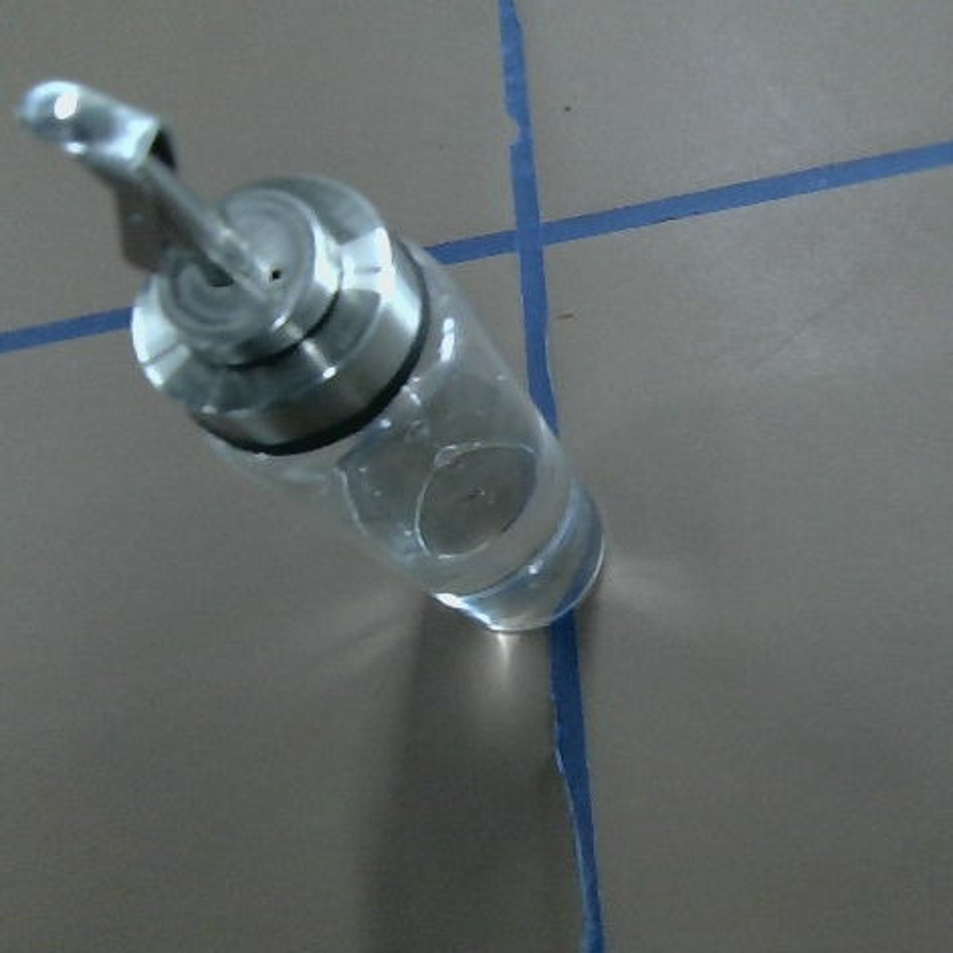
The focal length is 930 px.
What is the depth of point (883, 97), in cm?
36.0
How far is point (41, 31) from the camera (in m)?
0.46
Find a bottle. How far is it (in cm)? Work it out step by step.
Location: (334, 362)
Edge pixels: (210, 441), (408, 243)
Span in pixels = sqrt((408 - 210)^2 + (441 - 243)^2) = 280 px
True span: about 5.4 cm
Depth = focal length * true span / span in pixels = 930 * 5.4 / 280 = 17.9 cm
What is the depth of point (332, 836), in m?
0.30
